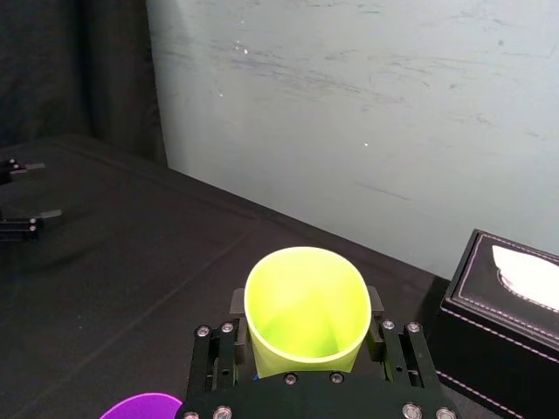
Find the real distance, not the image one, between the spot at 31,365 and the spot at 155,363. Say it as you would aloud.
Eleven centimetres.
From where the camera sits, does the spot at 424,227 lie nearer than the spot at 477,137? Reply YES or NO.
NO.
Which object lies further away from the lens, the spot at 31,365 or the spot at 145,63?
The spot at 145,63.
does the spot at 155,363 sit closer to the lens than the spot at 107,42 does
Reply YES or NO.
YES.
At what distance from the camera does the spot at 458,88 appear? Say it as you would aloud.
Fifty-six centimetres.
